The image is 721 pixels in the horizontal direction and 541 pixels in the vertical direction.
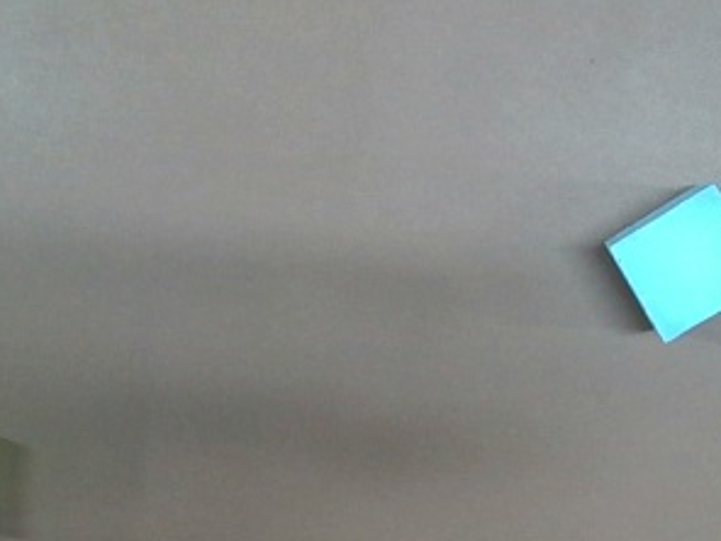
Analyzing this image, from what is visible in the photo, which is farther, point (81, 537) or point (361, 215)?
point (81, 537)

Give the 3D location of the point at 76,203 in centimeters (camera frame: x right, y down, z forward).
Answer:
(-16.5, -3.8, 58.9)

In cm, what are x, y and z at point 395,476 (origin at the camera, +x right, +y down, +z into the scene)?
(2.2, 12.4, 56.0)

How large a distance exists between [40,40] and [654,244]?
37.0cm

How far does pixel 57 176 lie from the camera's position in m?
0.59

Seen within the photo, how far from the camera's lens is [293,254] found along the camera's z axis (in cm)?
56.4

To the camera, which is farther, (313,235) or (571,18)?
(313,235)

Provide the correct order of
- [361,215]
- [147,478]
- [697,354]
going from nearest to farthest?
1. [697,354]
2. [361,215]
3. [147,478]

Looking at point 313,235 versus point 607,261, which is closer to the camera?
point 607,261

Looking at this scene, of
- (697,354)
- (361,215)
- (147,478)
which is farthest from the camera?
(147,478)

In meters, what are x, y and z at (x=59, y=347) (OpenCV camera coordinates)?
(-0.181, 0.048, 0.599)

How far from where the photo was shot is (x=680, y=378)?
0.52 m

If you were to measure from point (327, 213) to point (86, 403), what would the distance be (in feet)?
0.63

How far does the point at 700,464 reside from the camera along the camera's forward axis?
521 millimetres

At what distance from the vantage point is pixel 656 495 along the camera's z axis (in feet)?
1.73

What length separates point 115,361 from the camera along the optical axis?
0.59 meters

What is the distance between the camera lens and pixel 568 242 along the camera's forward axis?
1.738ft

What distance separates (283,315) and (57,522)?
201mm

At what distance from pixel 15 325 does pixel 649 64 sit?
40.5 centimetres

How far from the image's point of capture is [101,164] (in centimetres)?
58.4

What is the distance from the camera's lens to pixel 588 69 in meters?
0.52

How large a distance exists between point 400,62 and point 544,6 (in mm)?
85

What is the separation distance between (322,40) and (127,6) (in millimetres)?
114
